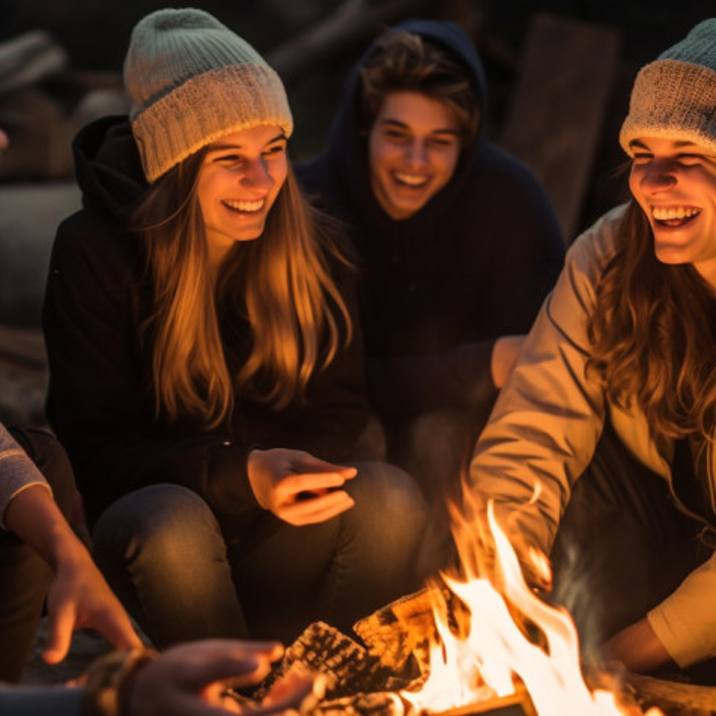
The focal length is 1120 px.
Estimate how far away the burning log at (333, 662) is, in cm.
233.4
